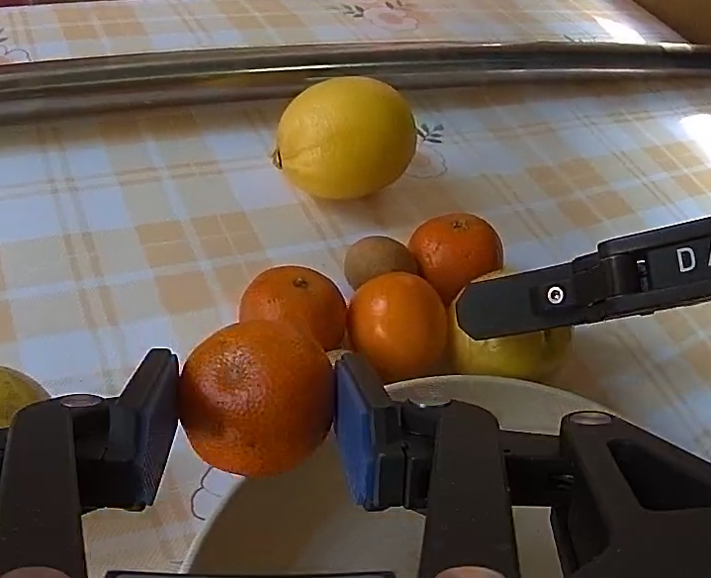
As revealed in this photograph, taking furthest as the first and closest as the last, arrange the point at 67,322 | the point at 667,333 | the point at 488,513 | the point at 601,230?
the point at 601,230
the point at 667,333
the point at 67,322
the point at 488,513

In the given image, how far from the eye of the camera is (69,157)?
0.307 m

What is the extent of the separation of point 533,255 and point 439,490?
0.268 metres

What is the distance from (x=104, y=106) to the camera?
0.323 meters

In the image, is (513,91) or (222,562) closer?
(222,562)

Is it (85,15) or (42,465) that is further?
(85,15)

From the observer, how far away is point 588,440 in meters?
0.096

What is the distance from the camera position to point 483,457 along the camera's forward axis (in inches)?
3.65

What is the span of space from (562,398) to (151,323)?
0.481 feet

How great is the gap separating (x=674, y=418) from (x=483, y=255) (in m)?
0.110

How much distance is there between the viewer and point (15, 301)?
9.74 inches

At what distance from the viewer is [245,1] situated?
46.0cm

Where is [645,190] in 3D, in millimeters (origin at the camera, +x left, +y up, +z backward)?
(-169, 52, -404)

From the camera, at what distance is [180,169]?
32.1 cm

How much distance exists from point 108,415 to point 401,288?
0.520 feet

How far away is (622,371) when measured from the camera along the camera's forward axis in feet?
0.991

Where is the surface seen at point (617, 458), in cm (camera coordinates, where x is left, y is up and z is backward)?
(-3.6, -2.3, -9.4)

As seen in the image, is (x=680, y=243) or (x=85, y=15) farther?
(x=85, y=15)

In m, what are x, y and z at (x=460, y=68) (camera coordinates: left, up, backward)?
(-0.063, 0.126, -0.415)

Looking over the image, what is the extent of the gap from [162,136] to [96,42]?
97 millimetres

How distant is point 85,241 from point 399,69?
0.204 metres

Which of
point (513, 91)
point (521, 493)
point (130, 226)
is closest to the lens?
point (521, 493)

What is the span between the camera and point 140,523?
208 mm
